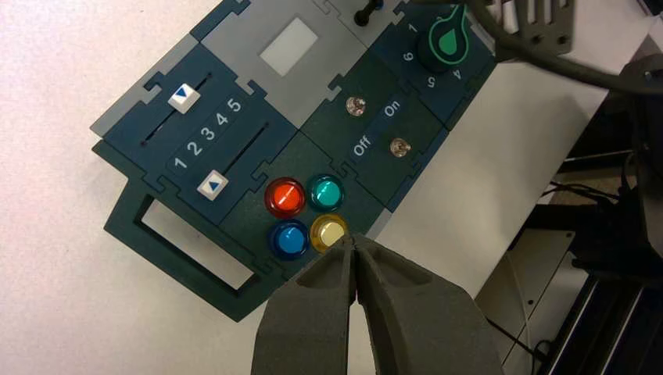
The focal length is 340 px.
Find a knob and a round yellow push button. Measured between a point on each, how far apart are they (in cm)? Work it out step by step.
Knob: at (446, 43), depth ≈ 30.1 cm
Round yellow push button: at (327, 232), depth ≈ 27.2 cm
Offset in the image plane ≈ 19.6 cm
Depth offset = 30.1 - 27.2 = 2.9 cm
Total distance = √(offset in the image plane² + depth offset²) = √(19.6² + 2.9²) = 19.8 cm
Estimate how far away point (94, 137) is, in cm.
30.3
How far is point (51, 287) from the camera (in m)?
0.288
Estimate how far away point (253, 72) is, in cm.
26.8
